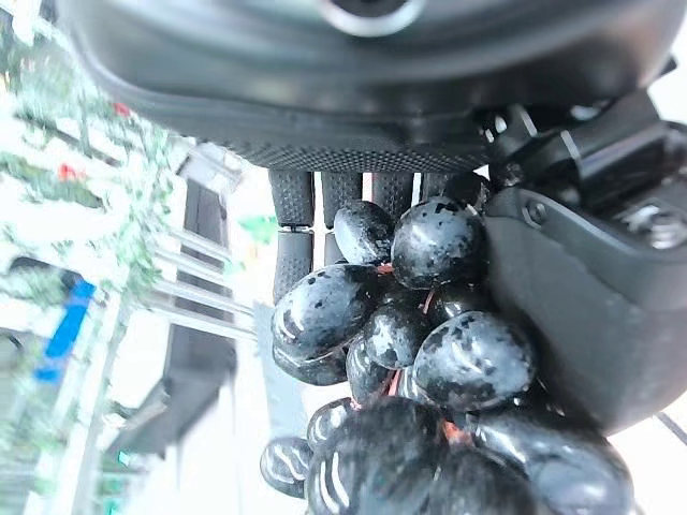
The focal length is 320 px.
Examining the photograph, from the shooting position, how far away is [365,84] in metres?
0.053

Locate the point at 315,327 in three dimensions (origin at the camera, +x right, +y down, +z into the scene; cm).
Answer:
(-1.1, 1.4, 7.7)

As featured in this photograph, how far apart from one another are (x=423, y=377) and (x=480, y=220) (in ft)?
0.117

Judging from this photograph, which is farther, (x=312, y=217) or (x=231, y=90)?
(x=312, y=217)

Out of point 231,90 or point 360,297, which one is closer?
point 231,90

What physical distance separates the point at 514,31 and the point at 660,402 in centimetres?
7.0

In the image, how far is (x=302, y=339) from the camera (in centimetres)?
7.7

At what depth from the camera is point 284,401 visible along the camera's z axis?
2.044ft

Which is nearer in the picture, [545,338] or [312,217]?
[545,338]

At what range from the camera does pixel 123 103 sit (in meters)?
0.061

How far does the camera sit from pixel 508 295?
0.070 meters

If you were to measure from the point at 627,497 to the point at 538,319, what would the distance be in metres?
0.033

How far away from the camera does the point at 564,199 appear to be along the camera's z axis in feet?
0.180

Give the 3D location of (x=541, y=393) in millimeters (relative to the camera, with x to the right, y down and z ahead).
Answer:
(37, 26, 68)

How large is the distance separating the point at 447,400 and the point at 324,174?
3.52 inches

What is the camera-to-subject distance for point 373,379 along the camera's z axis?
3.29 inches

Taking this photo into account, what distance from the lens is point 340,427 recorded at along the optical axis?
6.6cm
